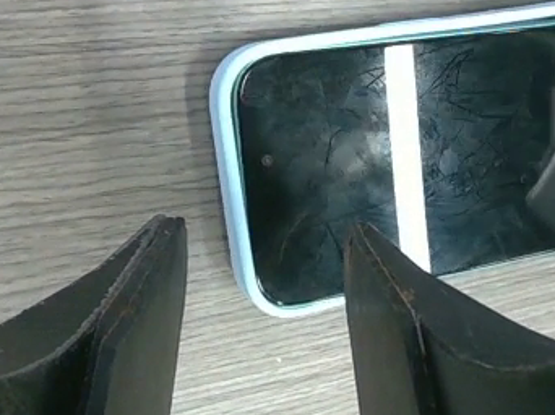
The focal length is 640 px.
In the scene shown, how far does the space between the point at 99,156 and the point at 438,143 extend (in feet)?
0.31

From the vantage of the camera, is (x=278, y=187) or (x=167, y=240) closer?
(x=167, y=240)

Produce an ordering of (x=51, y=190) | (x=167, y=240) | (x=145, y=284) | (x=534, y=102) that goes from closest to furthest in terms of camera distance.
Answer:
(x=145, y=284) < (x=167, y=240) < (x=51, y=190) < (x=534, y=102)

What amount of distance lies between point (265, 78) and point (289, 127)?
0.048 ft

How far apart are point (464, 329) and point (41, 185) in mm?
114

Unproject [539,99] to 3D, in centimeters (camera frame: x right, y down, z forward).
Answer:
(7.8, -3.2, 18.8)

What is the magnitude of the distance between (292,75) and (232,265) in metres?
0.06

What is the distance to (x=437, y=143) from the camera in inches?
7.11

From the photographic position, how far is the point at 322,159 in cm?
17.0

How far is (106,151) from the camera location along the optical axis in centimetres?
16.2

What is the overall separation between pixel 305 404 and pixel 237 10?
125 millimetres

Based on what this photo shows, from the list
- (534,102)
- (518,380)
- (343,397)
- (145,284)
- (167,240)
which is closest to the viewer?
(518,380)

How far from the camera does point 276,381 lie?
20.2cm

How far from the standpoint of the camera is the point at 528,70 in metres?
0.18

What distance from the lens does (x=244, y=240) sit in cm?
17.1

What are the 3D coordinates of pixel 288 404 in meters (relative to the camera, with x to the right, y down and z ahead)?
(0.003, 0.062, 0.207)

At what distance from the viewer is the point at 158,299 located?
4.69 inches

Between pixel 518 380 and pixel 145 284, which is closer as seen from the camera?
pixel 518 380

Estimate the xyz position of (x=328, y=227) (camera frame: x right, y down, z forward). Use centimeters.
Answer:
(1.4, 0.5, 17.7)

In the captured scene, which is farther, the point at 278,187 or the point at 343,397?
the point at 343,397

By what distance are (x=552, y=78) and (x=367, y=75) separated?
0.06 m

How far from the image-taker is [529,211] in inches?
7.86

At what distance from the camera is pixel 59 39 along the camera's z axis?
0.490ft
